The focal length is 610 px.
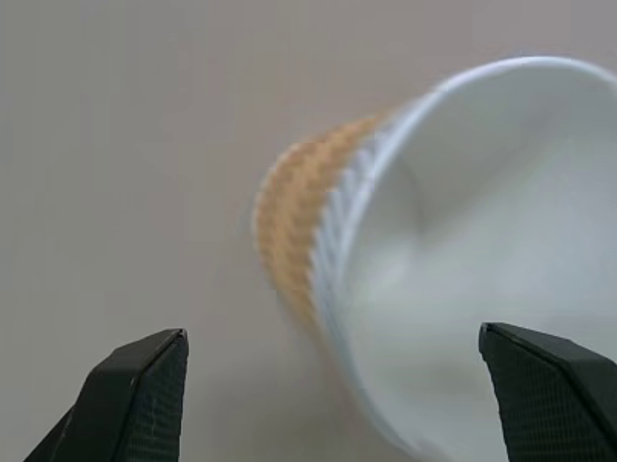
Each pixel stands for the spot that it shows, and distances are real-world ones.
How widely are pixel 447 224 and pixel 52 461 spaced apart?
5.63 inches

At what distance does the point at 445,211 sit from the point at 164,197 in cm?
8.3

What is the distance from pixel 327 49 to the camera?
187 millimetres

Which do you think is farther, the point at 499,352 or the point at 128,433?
the point at 499,352

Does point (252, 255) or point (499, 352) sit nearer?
point (499, 352)

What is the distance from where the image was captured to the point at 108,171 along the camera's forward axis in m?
0.17

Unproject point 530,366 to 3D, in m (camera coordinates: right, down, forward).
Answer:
(0.031, 0.019, 0.087)

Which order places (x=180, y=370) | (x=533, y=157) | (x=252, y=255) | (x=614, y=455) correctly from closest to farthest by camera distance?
(x=614, y=455) < (x=180, y=370) < (x=533, y=157) < (x=252, y=255)

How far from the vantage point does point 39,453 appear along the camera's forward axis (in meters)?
0.06

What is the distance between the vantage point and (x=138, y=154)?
0.17 meters

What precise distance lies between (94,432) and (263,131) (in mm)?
129

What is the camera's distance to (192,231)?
7.10 inches

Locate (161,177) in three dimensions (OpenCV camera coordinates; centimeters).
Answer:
(-4.3, -1.6, 17.5)

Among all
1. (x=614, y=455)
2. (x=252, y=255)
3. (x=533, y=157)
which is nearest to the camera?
(x=614, y=455)

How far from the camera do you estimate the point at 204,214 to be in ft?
0.59

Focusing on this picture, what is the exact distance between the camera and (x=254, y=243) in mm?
189

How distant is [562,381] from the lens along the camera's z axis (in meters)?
0.08

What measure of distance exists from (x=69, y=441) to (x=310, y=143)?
0.426ft

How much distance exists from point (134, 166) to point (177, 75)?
0.094ft

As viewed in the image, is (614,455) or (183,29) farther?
(183,29)

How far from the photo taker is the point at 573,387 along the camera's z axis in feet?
0.25

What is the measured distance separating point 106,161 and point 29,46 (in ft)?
0.12

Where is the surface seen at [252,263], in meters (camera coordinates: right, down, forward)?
(-0.018, 0.010, 0.189)
